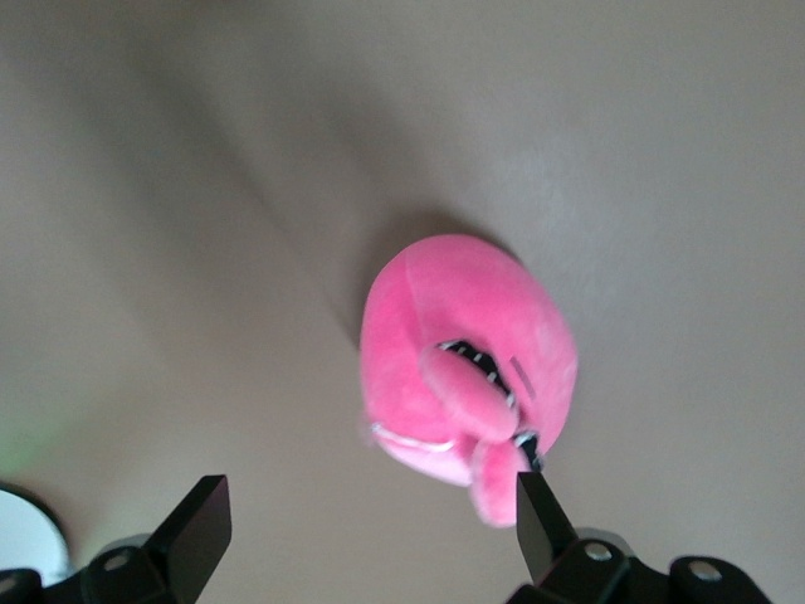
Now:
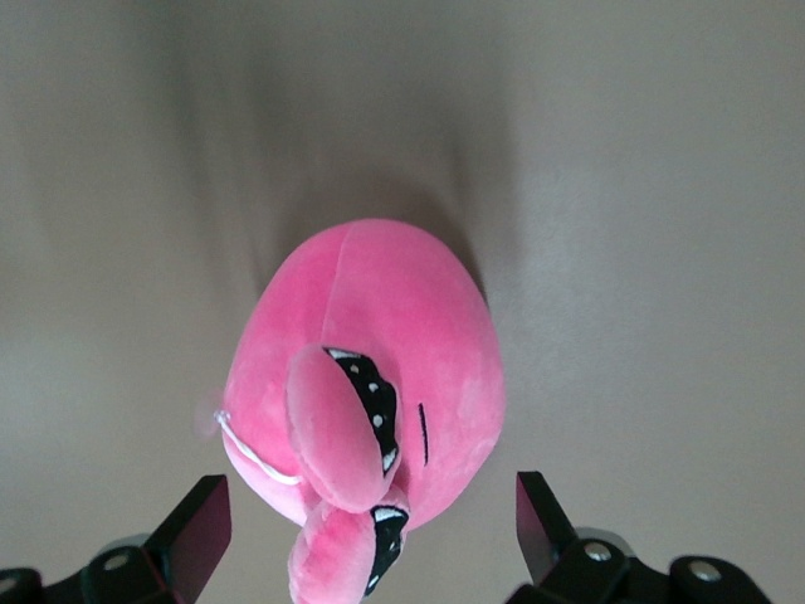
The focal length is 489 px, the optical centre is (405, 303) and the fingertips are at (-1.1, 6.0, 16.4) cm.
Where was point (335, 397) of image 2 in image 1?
[461, 370]
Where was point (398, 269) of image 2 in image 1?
[454, 272]
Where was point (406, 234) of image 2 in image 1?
[445, 243]
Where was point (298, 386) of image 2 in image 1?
[435, 373]
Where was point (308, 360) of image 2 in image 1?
[433, 355]
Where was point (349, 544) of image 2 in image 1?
[508, 464]
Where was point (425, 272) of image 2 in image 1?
[473, 265]
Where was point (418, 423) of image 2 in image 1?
[515, 372]
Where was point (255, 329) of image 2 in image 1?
[373, 356]
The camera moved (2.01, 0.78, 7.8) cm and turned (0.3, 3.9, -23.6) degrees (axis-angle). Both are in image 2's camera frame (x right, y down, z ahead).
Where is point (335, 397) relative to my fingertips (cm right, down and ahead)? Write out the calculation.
Match in image 1: (461, 370)
Lens distortion: small
With the camera's turn undone = (461, 370) rotated by (-0.3, -3.9, 23.6) degrees = (397, 382)
Parallax in x = 397 − 335 = 62 px
Pixels from centre = 397 − 405 = -8 px
Depth = (focal length × move right − pixels from centre × move ahead) ÷ parallax = (489 × 2.01 − (-8) × 7.8) ÷ 62 = (982.89 − (-62.4)) ÷ 62 = 1045.29 ÷ 62 = 16.9 cm
Right of the camera = (x − centre x) × depth ÷ focal length = (335 − 405) × 16.9 ÷ 489 = -2.4 cm
Down from the camera = (y − centre y) × depth ÷ focal length = (397 − 303) × 16.9 ÷ 489 = 3.2 cm
Offset = (right, down, depth) − fingertips = (-2.4, 3.2, 16.9) − (-1.1, 6.0, 16.4) = (-1.3, -2.8, 0.5) cm
If I closed now, would that point be between the fingertips? no
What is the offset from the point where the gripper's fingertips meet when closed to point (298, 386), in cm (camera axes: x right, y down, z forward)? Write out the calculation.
Match in image 1: (435, 373)
Lens distortion: small
With the camera's turn undone = (435, 373) rotated by (-0.3, -3.9, 23.6) degrees = (372, 375)
Parallax in x = 372 − 298 = 74 px
Pixels from centre = 372 − 405 = -33 px
Depth = (focal length × move right − pixels from centre × move ahead) ÷ parallax = (489 × 2.01 − (-33) × 7.8) ÷ 74 = (982.89 − (-257.4)) ÷ 74 = 1240.29 ÷ 74 = 16.8 cm
Right of the camera = (x − centre x) × depth ÷ focal length = (298 − 405) × 16.8 ÷ 489 = -3.7 cm
Down from the camera = (y − centre y) × depth ÷ focal length = (386 − 303) × 16.8 ÷ 489 = 2.9 cm
Offset = (right, down, depth) − fingertips = (-3.7, 2.9, 16.8) − (-1.1, 6.0, 16.4) = (-2.6, -3.1, 0.4) cm
If I closed now, would that point be between the fingertips? no
